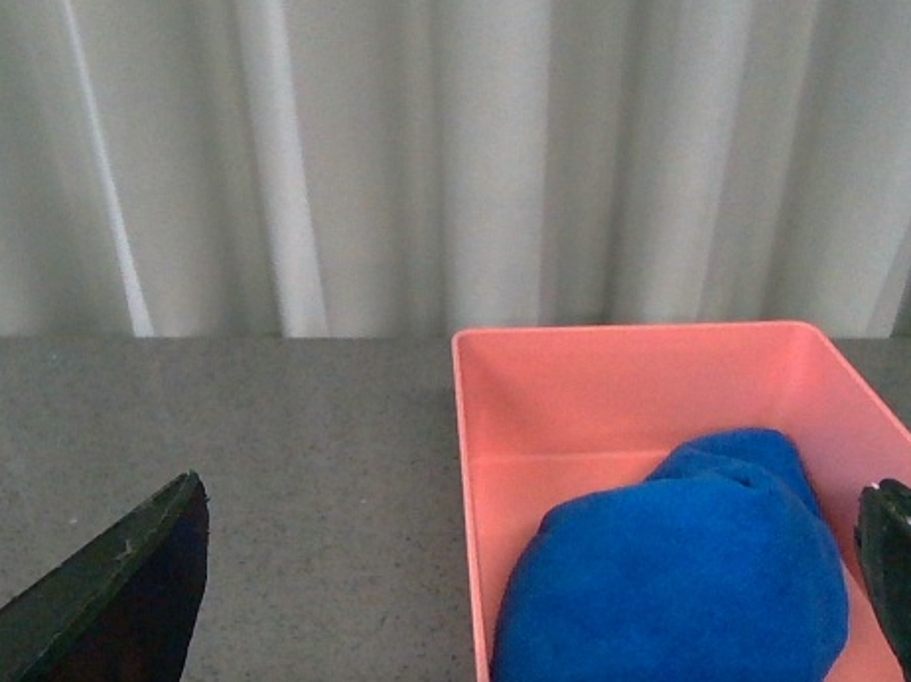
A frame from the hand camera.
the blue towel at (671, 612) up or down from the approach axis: down
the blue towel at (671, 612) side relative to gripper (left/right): right
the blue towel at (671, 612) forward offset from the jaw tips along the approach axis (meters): 0.162
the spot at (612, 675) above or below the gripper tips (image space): below
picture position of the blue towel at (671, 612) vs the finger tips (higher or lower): lower
